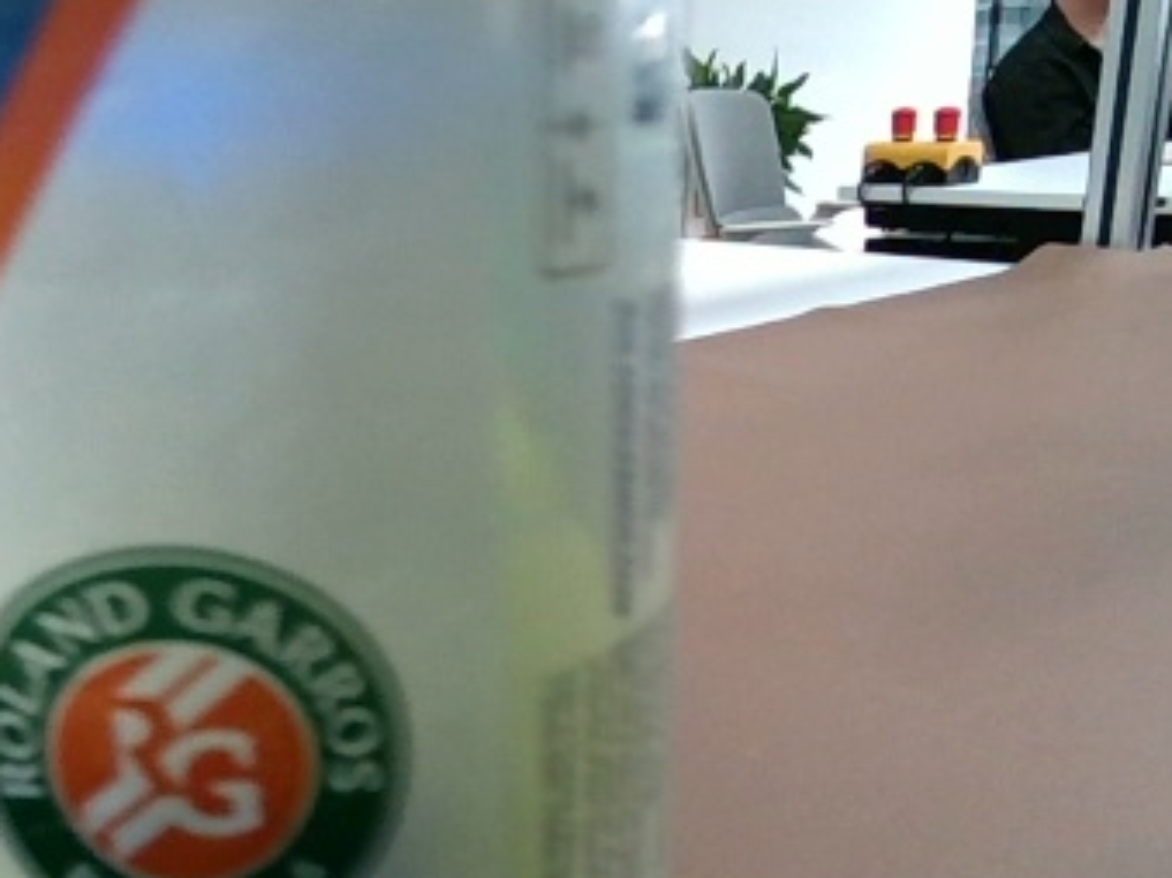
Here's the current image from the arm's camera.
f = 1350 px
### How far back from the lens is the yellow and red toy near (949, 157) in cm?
195.0 cm.

